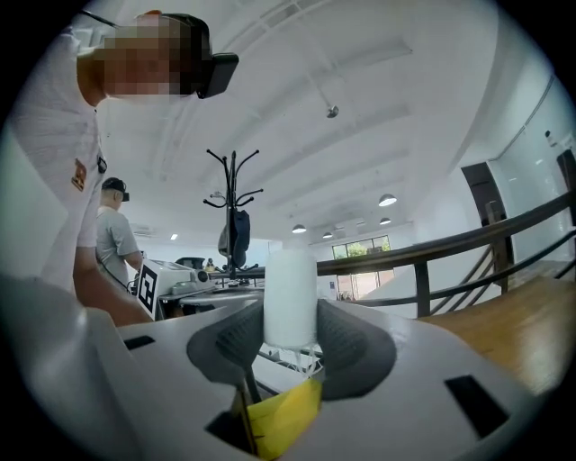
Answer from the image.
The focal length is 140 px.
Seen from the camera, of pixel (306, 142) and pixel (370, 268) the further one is pixel (306, 142).
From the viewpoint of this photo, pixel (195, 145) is 2.67 m away.
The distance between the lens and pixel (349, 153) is 3.65 m.
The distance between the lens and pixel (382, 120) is 2.42 m.
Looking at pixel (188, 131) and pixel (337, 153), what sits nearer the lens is pixel (188, 131).
